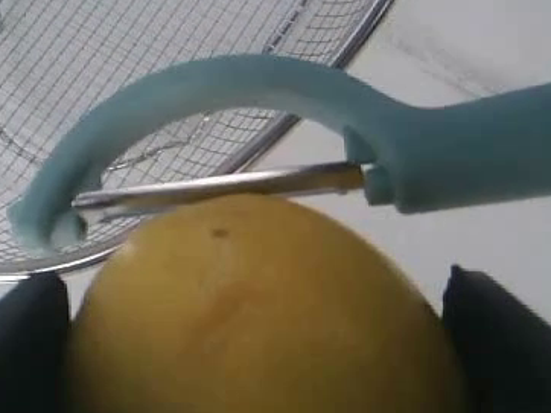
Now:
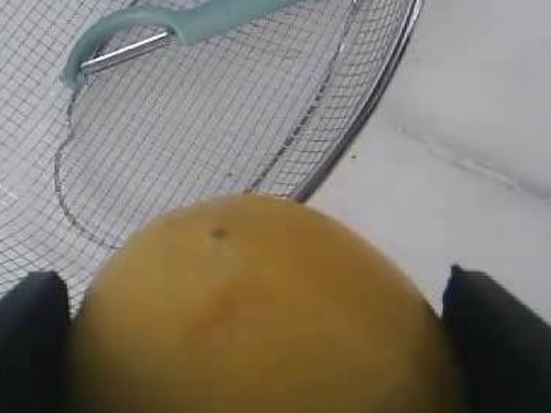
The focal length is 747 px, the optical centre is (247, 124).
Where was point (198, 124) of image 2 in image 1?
[157, 23]
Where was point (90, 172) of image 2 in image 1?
[22, 73]
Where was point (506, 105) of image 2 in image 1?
[523, 26]
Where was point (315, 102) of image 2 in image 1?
[301, 8]
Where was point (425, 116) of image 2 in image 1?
[428, 33]
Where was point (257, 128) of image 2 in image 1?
[229, 34]
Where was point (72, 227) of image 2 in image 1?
out of view
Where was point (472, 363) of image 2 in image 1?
on the gripper
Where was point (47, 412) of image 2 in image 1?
on the gripper
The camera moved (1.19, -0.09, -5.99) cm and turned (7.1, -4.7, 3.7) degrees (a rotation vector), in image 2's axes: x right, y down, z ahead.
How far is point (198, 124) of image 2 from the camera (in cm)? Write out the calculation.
Same point in image 1: (157, 23)
Lens distortion: small
Corrected for the turn = (157, 23) rotated by (-7.1, 4.7, -3.7) degrees = (216, 120)
Shift in x = 216 - 198 = 18 px
Pixels from centre = 216 - 247 = -31 px
Depth = (focal length * move right - pixels from centre * move ahead) / shift = (747 * 1.19 - (-31) * (-5.99)) / 18 = (888.93 - 185.69) / 18 = 703.24 / 18 = 39.1 cm
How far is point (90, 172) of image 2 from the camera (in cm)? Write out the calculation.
Same point in image 1: (22, 73)
Lens distortion: small
Corrected for the turn = (22, 73) rotated by (-7.1, 4.7, -3.7) degrees = (88, 178)
Shift in y = 178 - 172 = 6 px, too small to triangulate
Estimated depth: about 39.0 cm
